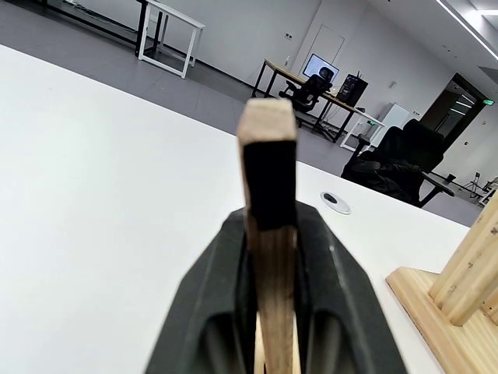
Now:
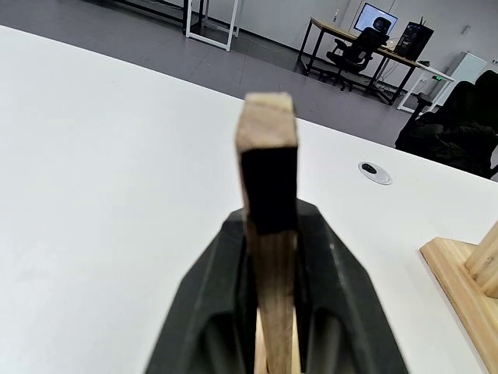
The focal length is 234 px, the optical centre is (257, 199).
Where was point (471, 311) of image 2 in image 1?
[443, 342]
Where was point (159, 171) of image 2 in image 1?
[108, 193]
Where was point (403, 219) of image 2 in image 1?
[365, 248]
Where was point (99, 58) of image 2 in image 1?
[42, 61]
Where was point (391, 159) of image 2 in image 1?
[346, 190]
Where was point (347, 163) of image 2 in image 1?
[311, 192]
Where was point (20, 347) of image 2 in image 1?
out of view
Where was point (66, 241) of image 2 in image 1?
out of view
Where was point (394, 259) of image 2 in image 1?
hidden
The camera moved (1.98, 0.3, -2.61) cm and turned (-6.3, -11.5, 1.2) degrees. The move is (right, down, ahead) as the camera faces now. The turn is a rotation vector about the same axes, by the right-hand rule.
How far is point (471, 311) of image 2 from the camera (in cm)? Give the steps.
Same point in image 1: (443, 342)
Lens distortion: small
Without the rotation = (443, 342) rotated by (6.3, 11.5, -1.2) degrees = (522, 329)
Parallax in x = 522 - 471 = 51 px
Pixels from centre = 522 - 257 = 265 px
Depth = (focal length * move right - pixels from centre * move ahead) / parallax = (234 * 1.98 - 265 * (-2.61)) / 51 = (463.32 - (-691.65)) / 51 = 1154.97 / 51 = 22.6 cm
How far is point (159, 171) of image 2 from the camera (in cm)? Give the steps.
Same point in image 1: (108, 193)
Lens distortion: small
Without the rotation = (108, 193) rotated by (6.3, 11.5, -1.2) degrees = (166, 171)
Parallax in x = 166 - 159 = 7 px, too small to triangulate
Estimated depth ≈ 28.8 cm
